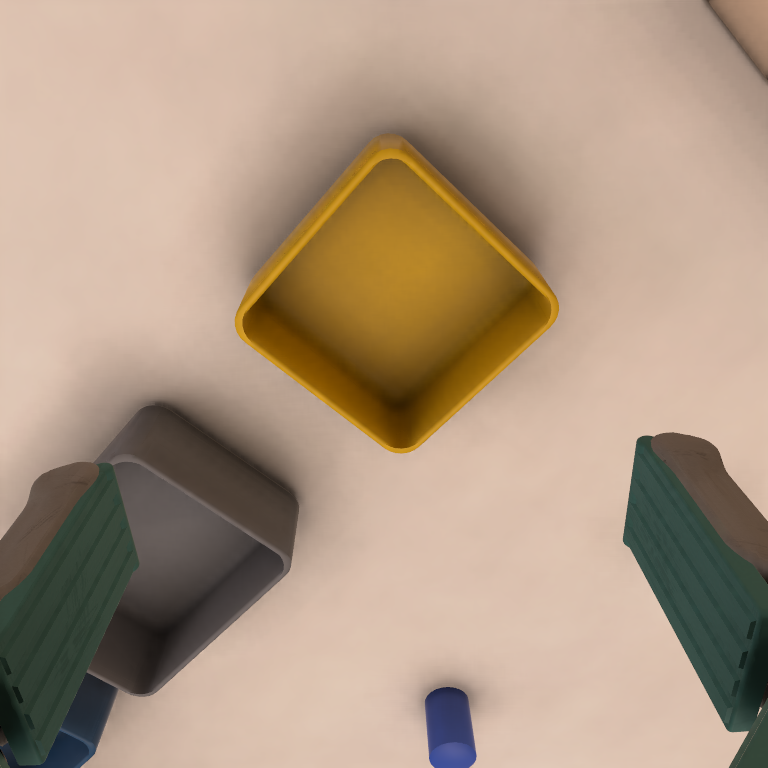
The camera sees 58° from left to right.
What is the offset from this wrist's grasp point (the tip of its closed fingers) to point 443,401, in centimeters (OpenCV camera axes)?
(2.5, -1.5, 14.8)

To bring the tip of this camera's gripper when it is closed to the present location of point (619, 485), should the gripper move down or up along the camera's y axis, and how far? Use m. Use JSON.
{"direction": "down", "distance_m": 0.027}

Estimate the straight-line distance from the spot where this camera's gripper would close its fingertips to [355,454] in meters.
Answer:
0.195

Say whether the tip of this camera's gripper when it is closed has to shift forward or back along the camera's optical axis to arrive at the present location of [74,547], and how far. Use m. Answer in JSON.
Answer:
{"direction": "back", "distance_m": 0.023}

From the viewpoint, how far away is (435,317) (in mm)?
294

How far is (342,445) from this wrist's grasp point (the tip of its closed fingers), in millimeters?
193

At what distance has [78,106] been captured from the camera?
0.256 m

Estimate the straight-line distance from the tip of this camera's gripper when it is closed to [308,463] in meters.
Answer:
0.200

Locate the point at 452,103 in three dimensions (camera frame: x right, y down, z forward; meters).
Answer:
(0.025, -0.104, 0.258)

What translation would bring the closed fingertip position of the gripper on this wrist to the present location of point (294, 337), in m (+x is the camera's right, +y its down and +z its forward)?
(-0.036, -0.041, 0.152)

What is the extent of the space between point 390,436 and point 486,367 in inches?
1.92

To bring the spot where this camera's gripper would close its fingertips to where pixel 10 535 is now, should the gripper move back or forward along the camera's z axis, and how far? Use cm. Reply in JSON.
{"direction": "back", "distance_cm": 2.3}

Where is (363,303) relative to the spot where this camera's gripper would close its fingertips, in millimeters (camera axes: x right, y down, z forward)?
(-7, -56, 156)

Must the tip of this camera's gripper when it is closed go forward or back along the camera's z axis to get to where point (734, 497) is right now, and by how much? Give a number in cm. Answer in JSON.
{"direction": "back", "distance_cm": 2.4}

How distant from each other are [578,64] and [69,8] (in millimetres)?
181

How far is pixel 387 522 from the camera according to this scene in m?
0.348

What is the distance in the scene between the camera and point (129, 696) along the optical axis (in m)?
0.403

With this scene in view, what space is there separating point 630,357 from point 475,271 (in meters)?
0.083

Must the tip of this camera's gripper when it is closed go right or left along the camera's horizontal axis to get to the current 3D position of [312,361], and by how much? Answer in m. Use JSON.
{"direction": "left", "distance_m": 0.028}

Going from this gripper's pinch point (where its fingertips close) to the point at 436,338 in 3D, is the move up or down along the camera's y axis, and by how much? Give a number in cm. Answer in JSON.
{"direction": "up", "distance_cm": 4.2}
